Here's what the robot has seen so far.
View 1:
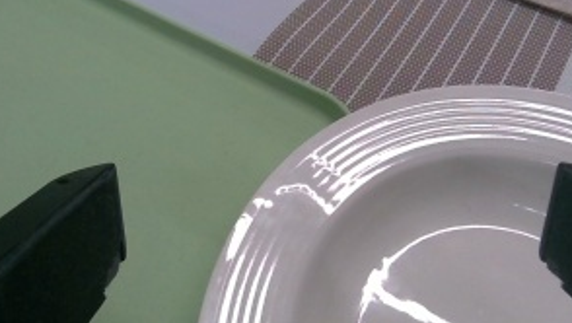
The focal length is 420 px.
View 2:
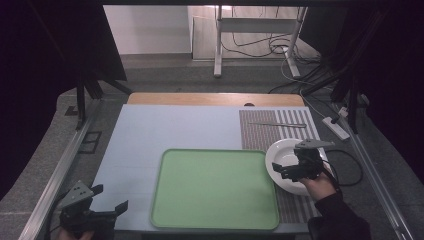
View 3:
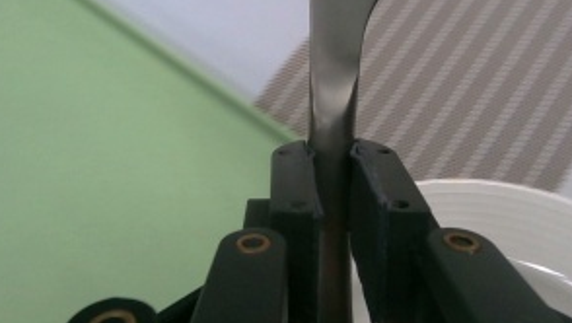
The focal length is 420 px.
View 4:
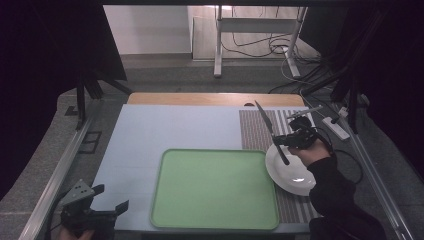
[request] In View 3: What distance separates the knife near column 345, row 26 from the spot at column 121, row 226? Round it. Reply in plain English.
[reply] I get 18 cm.
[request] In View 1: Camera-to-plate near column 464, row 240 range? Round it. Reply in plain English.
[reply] 17 cm from the camera.
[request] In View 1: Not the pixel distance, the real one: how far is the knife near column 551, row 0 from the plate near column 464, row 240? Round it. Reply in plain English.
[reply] It's about 17 cm.
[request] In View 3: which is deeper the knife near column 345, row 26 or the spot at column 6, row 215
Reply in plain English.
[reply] I'd go with the spot at column 6, row 215.
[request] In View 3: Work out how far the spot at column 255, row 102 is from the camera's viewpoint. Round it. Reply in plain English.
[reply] It's roughly 24 cm from the lens.
